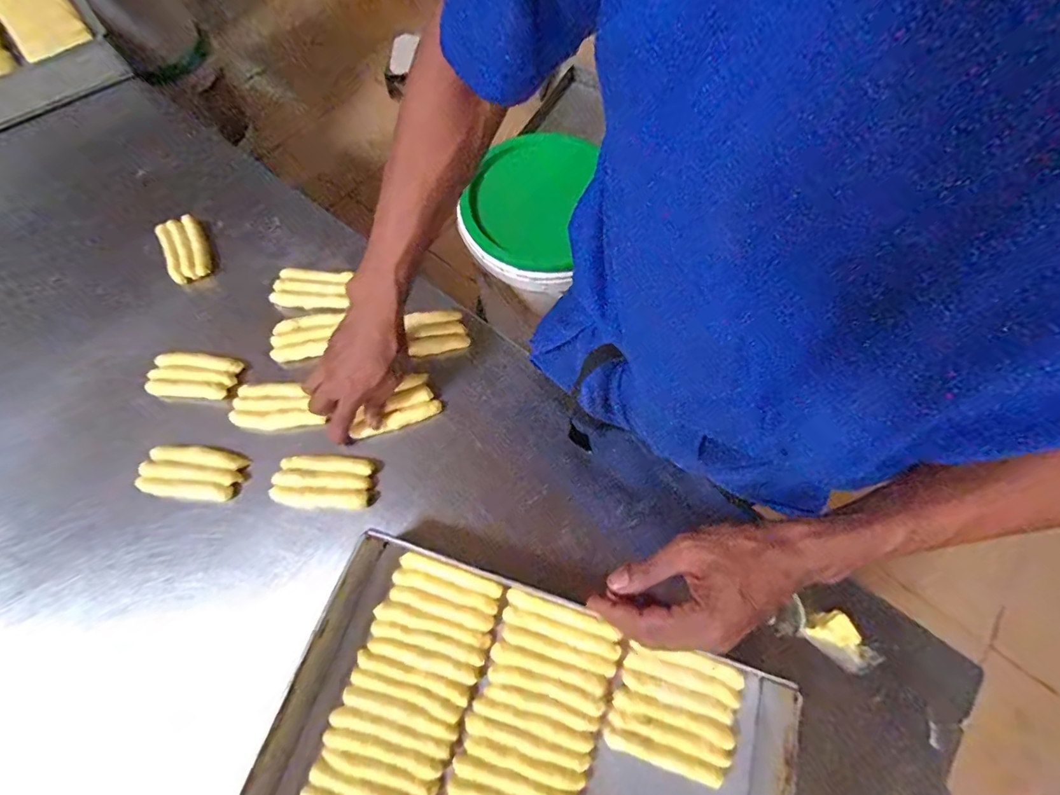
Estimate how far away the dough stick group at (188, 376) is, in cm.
56.3
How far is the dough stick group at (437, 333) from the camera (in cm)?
58.2
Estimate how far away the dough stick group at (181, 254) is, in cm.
62.9
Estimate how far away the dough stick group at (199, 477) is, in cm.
51.9
